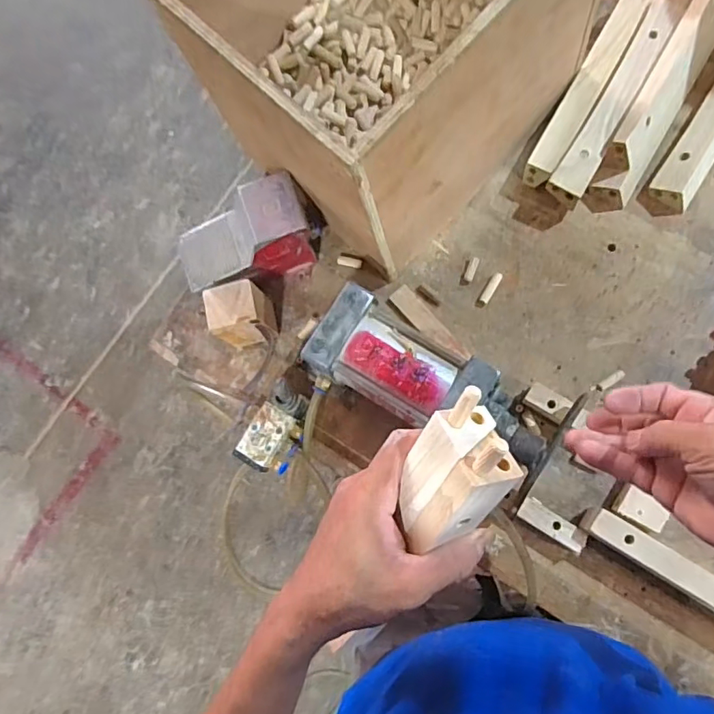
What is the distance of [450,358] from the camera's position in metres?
0.53

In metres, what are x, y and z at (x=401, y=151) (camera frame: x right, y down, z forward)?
(0.041, -0.170, 0.483)

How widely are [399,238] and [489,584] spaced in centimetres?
41.9

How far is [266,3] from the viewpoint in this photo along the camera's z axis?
611mm

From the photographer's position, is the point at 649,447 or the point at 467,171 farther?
the point at 467,171

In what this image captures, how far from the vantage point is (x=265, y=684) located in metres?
0.32

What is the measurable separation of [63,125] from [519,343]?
1765mm

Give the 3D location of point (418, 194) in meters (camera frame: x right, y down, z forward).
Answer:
(0.065, -0.158, 0.561)

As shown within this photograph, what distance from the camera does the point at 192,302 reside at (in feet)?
2.27

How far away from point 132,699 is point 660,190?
161.7 centimetres

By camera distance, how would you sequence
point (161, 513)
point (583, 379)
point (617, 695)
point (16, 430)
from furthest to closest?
point (16, 430) → point (161, 513) → point (583, 379) → point (617, 695)

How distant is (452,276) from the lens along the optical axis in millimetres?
653

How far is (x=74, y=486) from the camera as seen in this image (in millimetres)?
1549

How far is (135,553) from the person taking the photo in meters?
1.48

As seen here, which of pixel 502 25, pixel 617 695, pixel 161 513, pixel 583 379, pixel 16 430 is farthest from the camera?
pixel 16 430

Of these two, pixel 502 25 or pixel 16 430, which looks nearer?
pixel 502 25

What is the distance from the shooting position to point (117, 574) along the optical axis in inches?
57.77

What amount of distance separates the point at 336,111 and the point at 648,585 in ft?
2.00

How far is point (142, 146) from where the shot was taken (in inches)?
69.89

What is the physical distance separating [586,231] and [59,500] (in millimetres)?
1522

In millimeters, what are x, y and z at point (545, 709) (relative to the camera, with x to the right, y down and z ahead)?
(119, 222, 304)

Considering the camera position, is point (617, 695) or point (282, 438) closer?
point (617, 695)

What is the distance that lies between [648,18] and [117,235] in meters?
1.50
